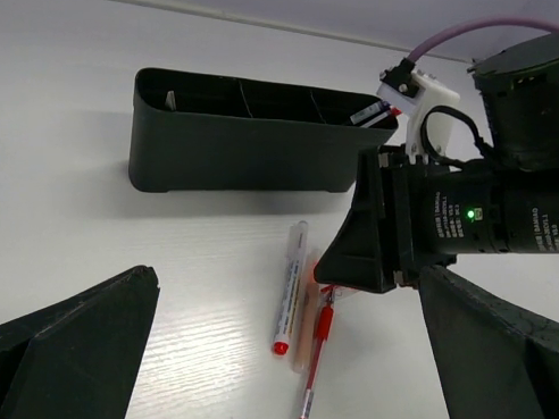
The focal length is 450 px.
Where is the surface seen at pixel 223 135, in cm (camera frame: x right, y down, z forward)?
(-4.5, -5.9, 36.2)

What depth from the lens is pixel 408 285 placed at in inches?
11.47

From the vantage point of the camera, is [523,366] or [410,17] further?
[410,17]

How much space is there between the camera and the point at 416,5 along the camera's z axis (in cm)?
74.2

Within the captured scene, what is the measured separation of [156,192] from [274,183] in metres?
0.113

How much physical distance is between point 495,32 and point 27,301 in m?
0.889

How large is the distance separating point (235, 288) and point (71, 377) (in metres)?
0.272

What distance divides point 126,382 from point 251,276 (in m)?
0.255

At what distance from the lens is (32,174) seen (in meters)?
0.372

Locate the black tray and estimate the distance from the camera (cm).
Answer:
(239, 156), 39.1 cm

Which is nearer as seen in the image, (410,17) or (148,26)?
(148,26)

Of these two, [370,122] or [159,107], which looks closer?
[159,107]

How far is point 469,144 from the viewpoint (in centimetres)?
65.0

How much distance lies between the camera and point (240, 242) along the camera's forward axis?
0.399 metres

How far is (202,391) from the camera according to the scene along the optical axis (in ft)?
1.011

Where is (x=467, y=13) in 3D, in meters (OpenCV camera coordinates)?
(0.336, -0.351, 0.783)

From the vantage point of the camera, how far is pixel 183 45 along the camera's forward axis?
554mm

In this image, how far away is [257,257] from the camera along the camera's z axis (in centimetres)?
39.5
